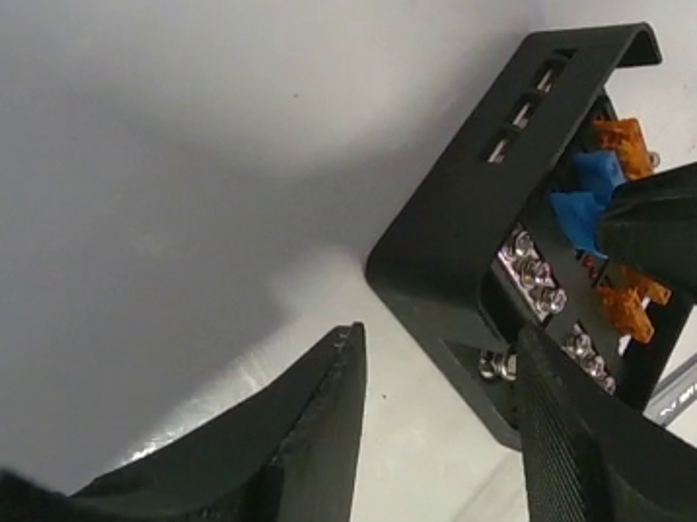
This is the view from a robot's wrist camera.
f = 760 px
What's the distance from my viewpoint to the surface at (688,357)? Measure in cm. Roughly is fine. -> Approximately 29 centimeters
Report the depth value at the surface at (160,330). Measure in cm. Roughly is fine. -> Approximately 14 centimeters
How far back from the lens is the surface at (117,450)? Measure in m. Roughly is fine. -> Approximately 0.14 meters
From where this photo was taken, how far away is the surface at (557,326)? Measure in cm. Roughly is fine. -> Approximately 18 centimeters
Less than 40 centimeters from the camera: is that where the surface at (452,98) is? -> Yep
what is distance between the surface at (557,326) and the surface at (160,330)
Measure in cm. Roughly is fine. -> Approximately 9 centimeters
